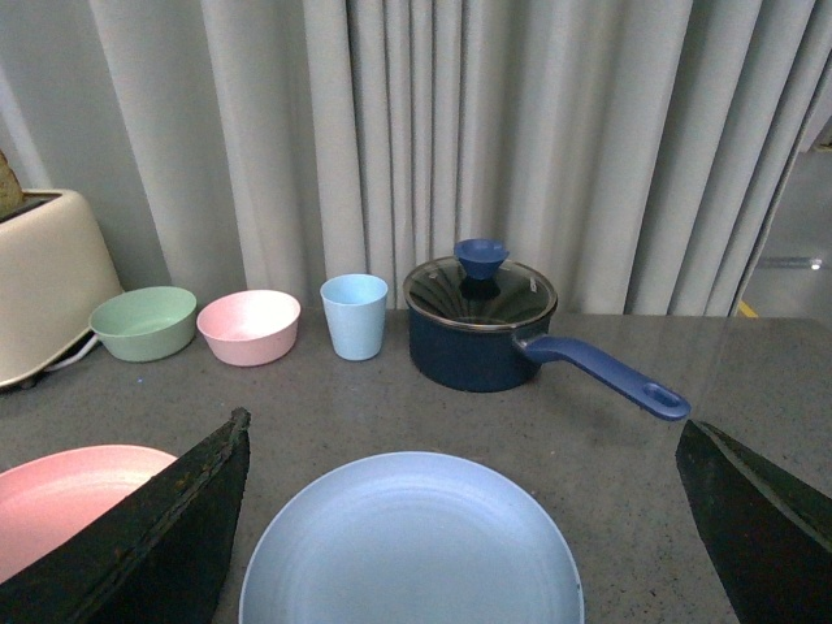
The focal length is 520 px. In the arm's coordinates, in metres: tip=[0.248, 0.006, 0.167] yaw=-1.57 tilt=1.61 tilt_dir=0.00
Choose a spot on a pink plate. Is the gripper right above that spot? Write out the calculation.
Pink plate: pixel (53, 494)
Spot straight below the gripper: below the image
Error right in the image ~ -0.307 m
Error up in the image ~ 0.220 m
Image right, in the arm's axes = (cos(yaw), sin(yaw)) = (cos(-1.57), sin(-1.57)) = (0.001, -1.000)
Image up, in the arm's axes = (-sin(yaw), cos(yaw)) = (1.000, 0.001)
Move = error right * image right + error up * image up = -0.307 * (0.001, -1.000) + 0.220 * (1.000, 0.001) = (0.220, 0.307) m
Goal = tip + move = (0.248, 0.006) + (0.220, 0.307) = (0.468, 0.313) m
Distance to move = sqrt(0.220**2 + 0.307**2) = 0.378 m
Lined up (within 0.02 m)? 0.378 >= 0.02, so no
